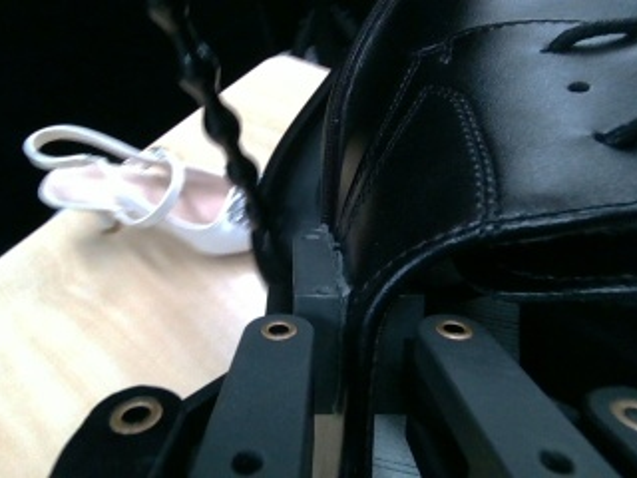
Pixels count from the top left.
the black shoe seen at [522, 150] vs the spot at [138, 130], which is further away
The spot at [138, 130], I'd say.
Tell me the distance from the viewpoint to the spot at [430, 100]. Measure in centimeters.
Its depth is about 9.6 cm.
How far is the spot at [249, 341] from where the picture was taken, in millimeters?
Approximately 70 mm.
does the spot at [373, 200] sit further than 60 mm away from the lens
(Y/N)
Y
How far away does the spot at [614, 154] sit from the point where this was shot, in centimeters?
7.4 cm, roughly.
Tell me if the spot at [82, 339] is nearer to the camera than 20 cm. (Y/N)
N
